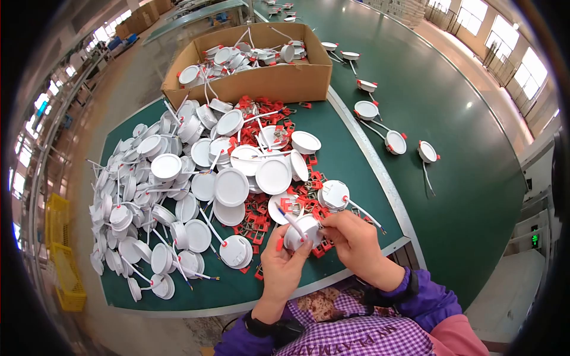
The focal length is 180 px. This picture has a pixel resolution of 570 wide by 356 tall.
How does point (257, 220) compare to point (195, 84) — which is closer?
point (257, 220)

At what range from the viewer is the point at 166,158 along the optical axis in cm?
33.2

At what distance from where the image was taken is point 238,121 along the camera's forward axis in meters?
0.384

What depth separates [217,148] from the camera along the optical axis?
36.7cm

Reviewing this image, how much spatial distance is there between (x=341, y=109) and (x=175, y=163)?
1.524 feet

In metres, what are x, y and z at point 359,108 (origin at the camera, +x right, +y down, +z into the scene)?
(0.207, -0.196, 0.480)

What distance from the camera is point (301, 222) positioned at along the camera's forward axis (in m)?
0.262

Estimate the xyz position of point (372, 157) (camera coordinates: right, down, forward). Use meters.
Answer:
(0.219, -0.047, 0.442)

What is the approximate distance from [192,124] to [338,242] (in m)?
0.374

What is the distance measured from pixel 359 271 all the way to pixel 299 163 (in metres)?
0.249

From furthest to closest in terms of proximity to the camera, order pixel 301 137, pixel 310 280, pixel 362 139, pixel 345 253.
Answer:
pixel 362 139, pixel 301 137, pixel 310 280, pixel 345 253

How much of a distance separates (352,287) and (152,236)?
49.6cm

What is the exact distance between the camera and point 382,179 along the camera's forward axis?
1.365 ft

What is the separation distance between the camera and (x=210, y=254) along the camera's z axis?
349 millimetres

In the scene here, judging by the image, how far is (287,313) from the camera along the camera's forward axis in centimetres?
32.4

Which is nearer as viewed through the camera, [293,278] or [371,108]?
[293,278]

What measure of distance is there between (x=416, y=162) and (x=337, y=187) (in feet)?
0.956

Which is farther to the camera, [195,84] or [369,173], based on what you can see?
[195,84]

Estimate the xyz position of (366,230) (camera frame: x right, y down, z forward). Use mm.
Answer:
(103, 73, 219)

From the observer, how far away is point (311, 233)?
267 mm

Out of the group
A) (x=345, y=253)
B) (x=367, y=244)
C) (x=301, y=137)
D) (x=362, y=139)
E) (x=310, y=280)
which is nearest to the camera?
(x=367, y=244)

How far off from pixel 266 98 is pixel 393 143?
366 mm

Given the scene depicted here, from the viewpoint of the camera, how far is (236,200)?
325 millimetres
